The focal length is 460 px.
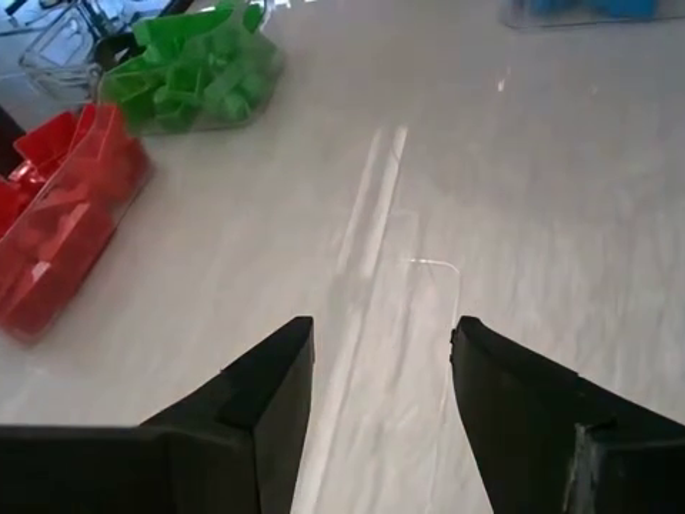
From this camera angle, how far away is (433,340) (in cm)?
30.4

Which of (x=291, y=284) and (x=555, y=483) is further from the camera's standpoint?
(x=291, y=284)

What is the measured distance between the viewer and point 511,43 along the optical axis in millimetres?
489

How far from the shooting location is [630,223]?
32.8 cm

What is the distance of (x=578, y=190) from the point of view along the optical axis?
355mm

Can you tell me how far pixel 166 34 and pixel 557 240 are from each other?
0.377 metres

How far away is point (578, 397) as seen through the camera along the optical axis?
0.067 meters

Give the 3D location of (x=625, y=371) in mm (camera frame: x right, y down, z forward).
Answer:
(163, 66, 270)

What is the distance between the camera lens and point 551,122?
0.407 m

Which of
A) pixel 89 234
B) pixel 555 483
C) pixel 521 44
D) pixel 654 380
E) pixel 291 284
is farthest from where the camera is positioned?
pixel 521 44

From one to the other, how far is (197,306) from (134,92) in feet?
0.856

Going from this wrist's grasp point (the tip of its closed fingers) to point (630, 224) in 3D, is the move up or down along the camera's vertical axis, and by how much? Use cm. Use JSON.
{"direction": "up", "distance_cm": 4.3}

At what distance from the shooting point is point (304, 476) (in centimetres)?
26.8

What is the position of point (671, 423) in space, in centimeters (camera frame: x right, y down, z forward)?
(4.4, 2.2, 6.2)

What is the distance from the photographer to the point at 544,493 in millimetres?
65

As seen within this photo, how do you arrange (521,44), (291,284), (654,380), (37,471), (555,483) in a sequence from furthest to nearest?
(521,44) → (291,284) → (654,380) → (555,483) → (37,471)

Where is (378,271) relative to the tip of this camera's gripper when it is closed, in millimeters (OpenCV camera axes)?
(20, -9, 235)

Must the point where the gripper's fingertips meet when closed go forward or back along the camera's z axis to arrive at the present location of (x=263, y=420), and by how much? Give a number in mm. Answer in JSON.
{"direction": "back", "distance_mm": 45}

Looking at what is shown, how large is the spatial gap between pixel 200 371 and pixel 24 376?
15.3 cm

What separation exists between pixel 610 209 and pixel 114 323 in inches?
15.30

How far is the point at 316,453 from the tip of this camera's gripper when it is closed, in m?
0.193

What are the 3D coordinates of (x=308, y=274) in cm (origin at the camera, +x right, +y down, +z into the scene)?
(-2.6, 1.4, 35.7)

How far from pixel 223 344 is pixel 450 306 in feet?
0.538

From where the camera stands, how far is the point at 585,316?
11.58 inches

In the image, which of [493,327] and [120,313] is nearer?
[493,327]

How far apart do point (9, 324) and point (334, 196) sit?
0.285m
